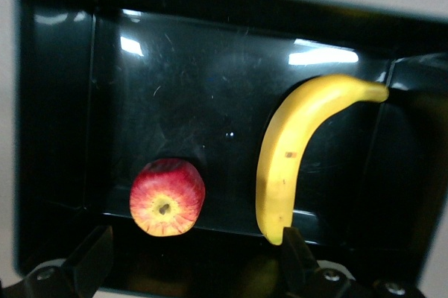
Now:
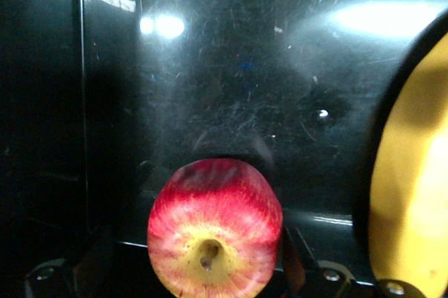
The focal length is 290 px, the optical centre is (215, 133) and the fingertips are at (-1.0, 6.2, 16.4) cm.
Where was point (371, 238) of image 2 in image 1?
[256, 205]
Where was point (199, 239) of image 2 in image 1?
[159, 198]
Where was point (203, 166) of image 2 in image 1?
[162, 162]
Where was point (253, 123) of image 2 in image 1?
[192, 138]
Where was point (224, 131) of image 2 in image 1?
[175, 142]
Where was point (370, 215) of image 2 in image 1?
[254, 192]
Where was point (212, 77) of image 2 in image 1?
[168, 111]
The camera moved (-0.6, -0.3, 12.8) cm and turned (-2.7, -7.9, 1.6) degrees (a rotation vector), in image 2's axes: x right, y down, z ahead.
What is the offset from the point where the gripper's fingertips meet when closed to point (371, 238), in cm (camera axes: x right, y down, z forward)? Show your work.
Same point in image 1: (256, 205)
Lens distortion: small
With the camera's turn undone = (256, 205) rotated by (2.7, 7.9, -1.6) degrees = (299, 191)
Disparity in x = 299 - 371 = -72 px
Pixels from centre = 299 - 215 = 84 px
Depth = (focal length * move right - pixels from centre * move ahead) / disparity = (290 * (-0.6) - 84 * 12.8) / (-72) = (-174 - 1075.2) / (-72) = -1249.2 / (-72) = 17.4 cm
Right of the camera ~ 9.5 cm
Down from the camera ~ 6.4 cm
From the fingertips = (right, down, depth) - fingertips = (9.5, 6.4, 17.4) - (-1.0, 6.2, 16.4) = (10.5, 0.2, 1.0) cm
Between the fingers? no
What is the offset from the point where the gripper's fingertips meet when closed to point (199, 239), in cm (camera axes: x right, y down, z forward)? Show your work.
Same point in image 1: (159, 198)
Lens distortion: small
With the camera's turn undone = (159, 198) rotated by (2.7, 7.9, -1.6) degrees = (202, 184)
Disparity in y = 184 - 239 = -55 px
Pixels from centre = 184 - 133 = 51 px
Depth = (focal length * move down - pixels from centre * move ahead) / disparity = (290 * (-0.3) - 51 * 12.8) / (-55) = (-87 - 652.8) / (-55) = -739.8 / (-55) = 13.5 cm
Right of the camera = (x - centre x) * depth / focal length = (199 - 215) * 13.5 / 290 = -0.7 cm
Down from the camera = (y - centre y) * depth / focal length = (239 - 133) * 13.5 / 290 = 4.9 cm
From the fingertips = (right, down, depth) - fingertips = (-0.7, 4.9, 13.5) - (-1.0, 6.2, 16.4) = (0.3, -1.3, -2.9) cm
Between the fingers? maybe
